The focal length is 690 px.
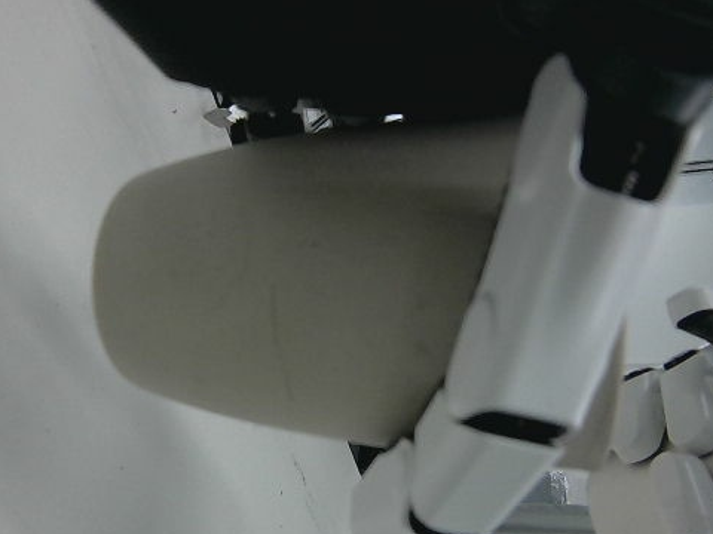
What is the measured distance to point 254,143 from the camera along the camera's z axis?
0.137 meters

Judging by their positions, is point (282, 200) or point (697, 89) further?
point (282, 200)

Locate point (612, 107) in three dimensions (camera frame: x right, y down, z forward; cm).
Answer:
(2.6, -1.6, 6.9)

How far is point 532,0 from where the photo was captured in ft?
0.224

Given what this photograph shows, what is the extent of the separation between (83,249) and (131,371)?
1.011 feet

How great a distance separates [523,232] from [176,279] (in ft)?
0.240

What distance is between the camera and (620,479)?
23.6 centimetres

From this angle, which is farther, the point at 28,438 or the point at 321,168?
the point at 28,438

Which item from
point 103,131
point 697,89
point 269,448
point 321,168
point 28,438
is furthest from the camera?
point 269,448

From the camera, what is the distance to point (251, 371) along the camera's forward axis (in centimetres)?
12.2

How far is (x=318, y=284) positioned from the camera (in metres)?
0.114

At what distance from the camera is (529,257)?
3.04 inches

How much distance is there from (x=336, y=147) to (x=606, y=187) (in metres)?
0.060

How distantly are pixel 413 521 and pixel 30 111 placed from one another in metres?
0.366

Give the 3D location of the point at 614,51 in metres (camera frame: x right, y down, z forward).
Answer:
(0.025, -0.021, 0.067)

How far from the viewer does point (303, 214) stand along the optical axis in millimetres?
117

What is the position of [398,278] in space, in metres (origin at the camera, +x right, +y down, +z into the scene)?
(0.007, 0.002, 0.108)

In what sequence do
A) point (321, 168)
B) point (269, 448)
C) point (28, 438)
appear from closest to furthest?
point (321, 168), point (28, 438), point (269, 448)

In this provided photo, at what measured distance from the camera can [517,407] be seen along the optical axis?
83 millimetres

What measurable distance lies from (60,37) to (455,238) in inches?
15.34

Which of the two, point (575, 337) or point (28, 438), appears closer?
point (575, 337)

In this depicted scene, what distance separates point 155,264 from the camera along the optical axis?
13.1 cm

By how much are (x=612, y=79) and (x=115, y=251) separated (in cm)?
10.2
